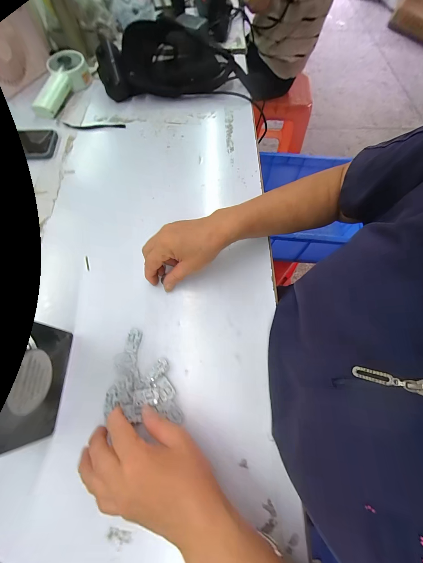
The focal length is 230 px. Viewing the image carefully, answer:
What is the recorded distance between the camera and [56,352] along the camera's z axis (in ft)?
0.936

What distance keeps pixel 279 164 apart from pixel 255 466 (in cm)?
73.4

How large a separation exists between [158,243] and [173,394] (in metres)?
0.189

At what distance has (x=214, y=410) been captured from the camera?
276mm

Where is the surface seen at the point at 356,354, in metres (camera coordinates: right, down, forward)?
(0.117, 0.059, 0.184)

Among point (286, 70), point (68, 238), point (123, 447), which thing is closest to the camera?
point (123, 447)

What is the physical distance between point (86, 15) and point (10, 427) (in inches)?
34.09

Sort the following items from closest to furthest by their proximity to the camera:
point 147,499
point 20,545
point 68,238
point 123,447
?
point 147,499
point 123,447
point 20,545
point 68,238

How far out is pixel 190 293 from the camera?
337mm

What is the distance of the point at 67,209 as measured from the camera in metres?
0.406

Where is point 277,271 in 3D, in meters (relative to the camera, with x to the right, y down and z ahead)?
(0.206, -0.031, 0.717)

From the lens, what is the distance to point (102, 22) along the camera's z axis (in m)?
0.568

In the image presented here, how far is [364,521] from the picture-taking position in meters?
0.139

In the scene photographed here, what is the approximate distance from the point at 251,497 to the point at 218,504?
0.077 metres

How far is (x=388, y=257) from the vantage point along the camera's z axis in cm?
18.6

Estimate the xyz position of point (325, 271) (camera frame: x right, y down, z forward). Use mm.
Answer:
(114, -10, 230)

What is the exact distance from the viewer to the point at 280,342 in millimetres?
276

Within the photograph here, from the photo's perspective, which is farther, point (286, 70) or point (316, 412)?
point (286, 70)

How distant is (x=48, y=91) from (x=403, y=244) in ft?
2.262

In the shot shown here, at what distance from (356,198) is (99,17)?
0.763m

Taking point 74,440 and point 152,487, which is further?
point 74,440

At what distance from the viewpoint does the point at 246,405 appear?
279mm

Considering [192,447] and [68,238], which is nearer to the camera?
[192,447]
